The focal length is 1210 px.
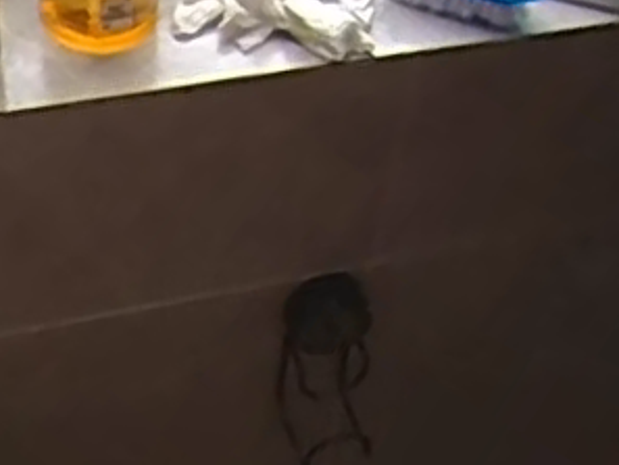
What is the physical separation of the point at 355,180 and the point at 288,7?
0.448 feet

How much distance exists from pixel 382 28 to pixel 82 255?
0.776 feet

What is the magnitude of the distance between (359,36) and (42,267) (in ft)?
0.803

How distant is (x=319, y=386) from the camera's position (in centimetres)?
90.9

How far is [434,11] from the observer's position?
29.28 inches

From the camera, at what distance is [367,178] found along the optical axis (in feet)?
2.627

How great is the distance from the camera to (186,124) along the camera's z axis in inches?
27.44

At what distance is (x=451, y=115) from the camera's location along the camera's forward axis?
0.785 meters

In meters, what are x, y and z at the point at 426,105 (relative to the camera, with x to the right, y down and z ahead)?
(0.073, -0.080, 0.765)

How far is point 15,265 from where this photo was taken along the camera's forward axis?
0.744 metres

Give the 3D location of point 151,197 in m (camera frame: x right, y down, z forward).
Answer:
(-0.098, -0.022, 0.741)

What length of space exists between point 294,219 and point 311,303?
0.224ft

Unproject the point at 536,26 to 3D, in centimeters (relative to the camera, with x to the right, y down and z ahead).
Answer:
(13.9, -12.7, 74.9)

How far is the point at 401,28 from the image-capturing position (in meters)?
0.754

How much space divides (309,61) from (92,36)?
5.06 inches

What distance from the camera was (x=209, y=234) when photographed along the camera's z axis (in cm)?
79.0

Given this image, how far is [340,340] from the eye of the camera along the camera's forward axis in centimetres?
87.5
